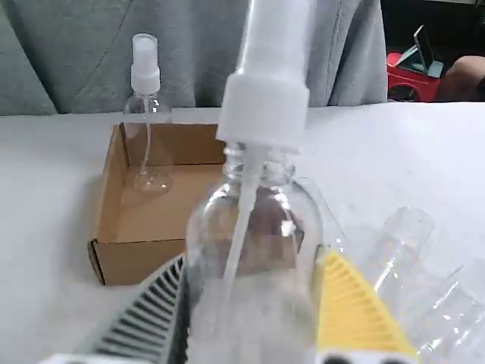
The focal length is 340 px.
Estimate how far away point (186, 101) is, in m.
0.470
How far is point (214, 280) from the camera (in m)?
0.121
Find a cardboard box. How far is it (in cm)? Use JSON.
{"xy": [140, 225], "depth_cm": 31.2}
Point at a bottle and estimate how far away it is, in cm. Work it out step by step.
Pixel: (145, 108)
Edges: (123, 113), (170, 113)
Size in pixels = 170 - 123 = 47 px
Real size ~ 4.1 cm
Depth = focal length * real size / size in pixels = 340 * 4.1 / 47 = 29.7 cm
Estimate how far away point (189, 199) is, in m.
0.343
